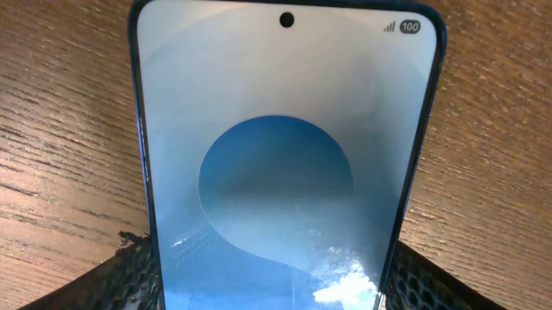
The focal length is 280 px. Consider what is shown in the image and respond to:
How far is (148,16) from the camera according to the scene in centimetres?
6.5

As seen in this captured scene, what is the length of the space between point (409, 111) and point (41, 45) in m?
0.10

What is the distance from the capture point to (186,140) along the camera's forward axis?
0.07 meters

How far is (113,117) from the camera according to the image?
0.275 ft

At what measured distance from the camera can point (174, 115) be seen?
7.2 centimetres

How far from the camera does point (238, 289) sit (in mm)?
90

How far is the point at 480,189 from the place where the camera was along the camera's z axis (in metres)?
0.09

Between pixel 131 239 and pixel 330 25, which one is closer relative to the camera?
pixel 330 25

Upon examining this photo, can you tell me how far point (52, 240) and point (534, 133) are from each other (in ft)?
0.54

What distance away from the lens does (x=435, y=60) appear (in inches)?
2.78

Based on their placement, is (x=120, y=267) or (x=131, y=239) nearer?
(x=120, y=267)

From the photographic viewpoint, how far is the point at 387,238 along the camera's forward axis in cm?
8.5

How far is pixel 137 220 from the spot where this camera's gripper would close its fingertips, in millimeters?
48

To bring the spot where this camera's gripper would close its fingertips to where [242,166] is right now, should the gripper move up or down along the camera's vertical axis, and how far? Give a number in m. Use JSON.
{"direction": "up", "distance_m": 0.031}

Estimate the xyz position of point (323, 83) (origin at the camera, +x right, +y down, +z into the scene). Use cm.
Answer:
(1.2, -1.8, 6.9)

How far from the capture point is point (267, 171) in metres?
0.08

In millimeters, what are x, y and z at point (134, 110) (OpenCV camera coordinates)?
(-42, -14, 83)

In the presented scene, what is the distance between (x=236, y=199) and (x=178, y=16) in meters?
0.05

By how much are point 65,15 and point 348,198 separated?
0.09m

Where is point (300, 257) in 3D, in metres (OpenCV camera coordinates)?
(0.007, 0.031, 0.086)

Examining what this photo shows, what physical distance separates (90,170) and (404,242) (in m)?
0.11

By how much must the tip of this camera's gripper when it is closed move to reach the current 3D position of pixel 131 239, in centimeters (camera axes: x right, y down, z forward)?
(-5.0, -0.4, 0.3)

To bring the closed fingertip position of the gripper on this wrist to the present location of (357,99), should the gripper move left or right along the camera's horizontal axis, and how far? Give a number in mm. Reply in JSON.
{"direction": "right", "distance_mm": 21}

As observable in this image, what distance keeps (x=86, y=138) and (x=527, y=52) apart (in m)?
0.13
